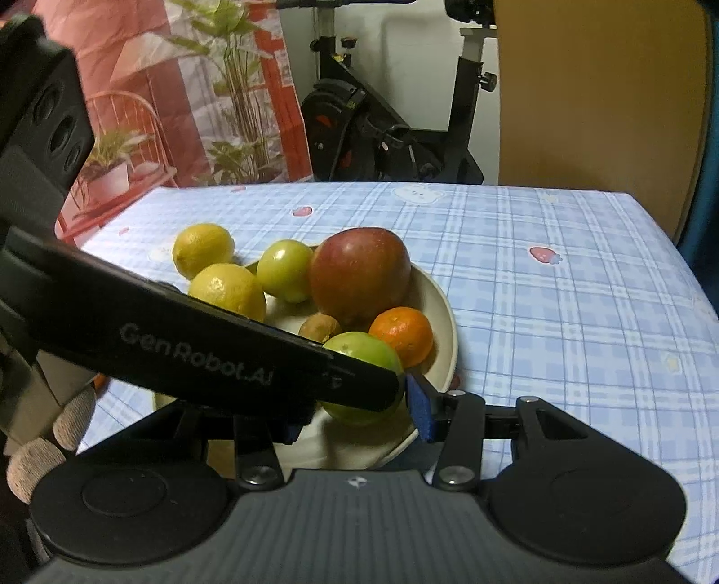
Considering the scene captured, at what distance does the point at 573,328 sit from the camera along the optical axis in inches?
7.64

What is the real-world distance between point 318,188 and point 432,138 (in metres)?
0.662

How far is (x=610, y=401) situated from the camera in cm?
14.9

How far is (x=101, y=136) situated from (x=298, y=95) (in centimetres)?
83.5

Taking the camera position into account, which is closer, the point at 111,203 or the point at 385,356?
the point at 385,356

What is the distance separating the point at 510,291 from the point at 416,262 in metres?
0.082

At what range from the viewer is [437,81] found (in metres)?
1.035

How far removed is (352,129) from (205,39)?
62.3 centimetres

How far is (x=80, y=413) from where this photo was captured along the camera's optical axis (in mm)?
87

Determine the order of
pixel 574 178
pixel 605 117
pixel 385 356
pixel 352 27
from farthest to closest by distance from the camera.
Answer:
1. pixel 352 27
2. pixel 574 178
3. pixel 605 117
4. pixel 385 356

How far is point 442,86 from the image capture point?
3.400ft

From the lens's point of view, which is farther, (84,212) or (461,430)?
(84,212)

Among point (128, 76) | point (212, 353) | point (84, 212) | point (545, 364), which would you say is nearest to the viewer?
point (212, 353)

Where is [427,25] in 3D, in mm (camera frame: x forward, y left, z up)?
(895, -258, 979)

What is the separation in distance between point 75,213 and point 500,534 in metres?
1.145

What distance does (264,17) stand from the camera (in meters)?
0.812

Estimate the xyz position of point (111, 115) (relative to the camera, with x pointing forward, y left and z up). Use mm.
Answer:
(672, 714, 529)

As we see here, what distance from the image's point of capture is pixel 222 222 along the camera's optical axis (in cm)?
40.4

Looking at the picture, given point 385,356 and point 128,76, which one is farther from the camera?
point 128,76

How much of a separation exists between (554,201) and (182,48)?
3.518ft

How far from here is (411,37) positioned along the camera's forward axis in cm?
97.4

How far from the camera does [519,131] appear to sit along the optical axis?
413 mm

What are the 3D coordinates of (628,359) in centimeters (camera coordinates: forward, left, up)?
(16.5, -18.1, -4.2)
